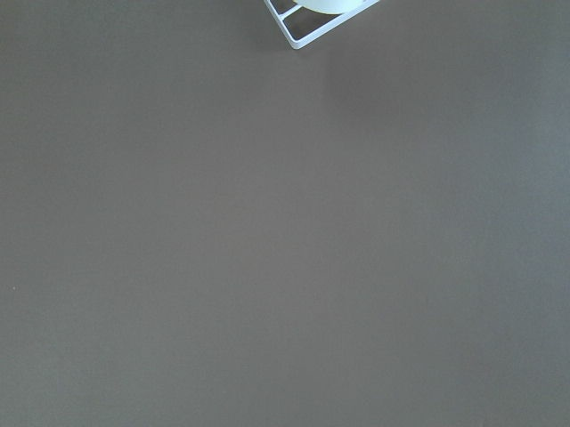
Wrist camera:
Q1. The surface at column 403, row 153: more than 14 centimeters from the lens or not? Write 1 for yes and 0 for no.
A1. 1

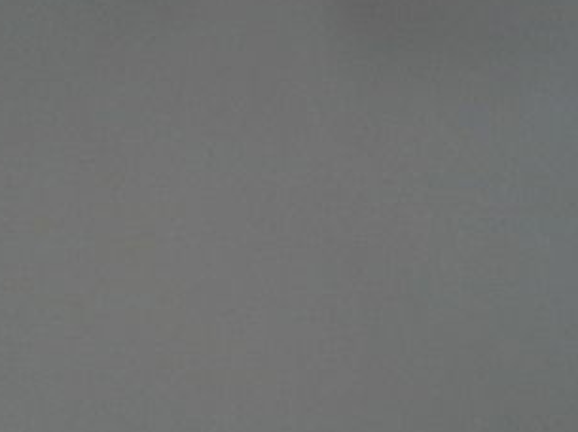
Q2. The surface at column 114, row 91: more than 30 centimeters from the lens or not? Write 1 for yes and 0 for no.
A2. 1

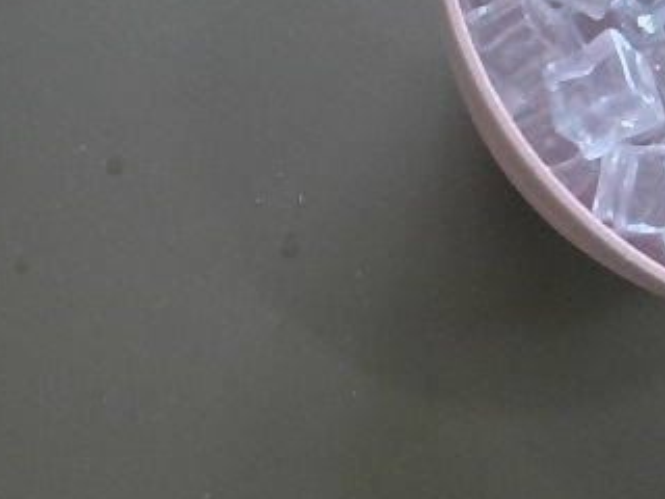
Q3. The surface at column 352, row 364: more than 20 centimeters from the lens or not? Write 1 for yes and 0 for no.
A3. 1

